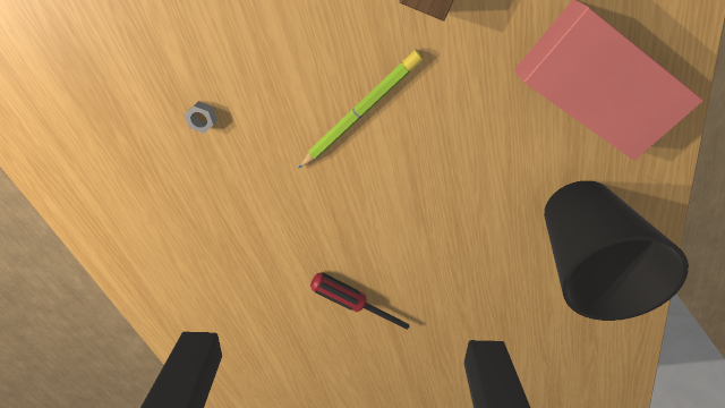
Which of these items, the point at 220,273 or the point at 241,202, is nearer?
the point at 241,202

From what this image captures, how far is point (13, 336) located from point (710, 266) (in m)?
2.27

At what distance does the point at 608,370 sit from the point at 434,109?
374mm

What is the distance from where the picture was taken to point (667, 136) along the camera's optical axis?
32.1 cm

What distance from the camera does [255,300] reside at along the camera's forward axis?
1.469ft

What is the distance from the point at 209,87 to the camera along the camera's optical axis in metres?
0.32

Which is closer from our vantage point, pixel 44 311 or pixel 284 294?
pixel 284 294

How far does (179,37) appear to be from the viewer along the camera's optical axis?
300mm

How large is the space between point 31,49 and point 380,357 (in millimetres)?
426

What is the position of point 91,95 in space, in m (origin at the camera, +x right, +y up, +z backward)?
(-0.207, 0.083, -0.328)

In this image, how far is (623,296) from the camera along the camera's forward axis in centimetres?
31.9

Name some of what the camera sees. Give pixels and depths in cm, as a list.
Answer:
- block (605, 81): 27.4 cm
- cup (615, 268): 33.6 cm
- nut (196, 121): 33.1 cm
- pencil (364, 105): 31.2 cm
- screwdriver (348, 297): 41.1 cm

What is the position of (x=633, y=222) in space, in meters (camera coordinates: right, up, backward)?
(0.179, -0.012, -0.284)

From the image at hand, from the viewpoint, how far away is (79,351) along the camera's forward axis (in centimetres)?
158.3

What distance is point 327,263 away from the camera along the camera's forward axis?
1.353 feet

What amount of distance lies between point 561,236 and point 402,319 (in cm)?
19.7

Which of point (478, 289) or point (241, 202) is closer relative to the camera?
point (241, 202)

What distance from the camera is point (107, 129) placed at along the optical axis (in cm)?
34.4
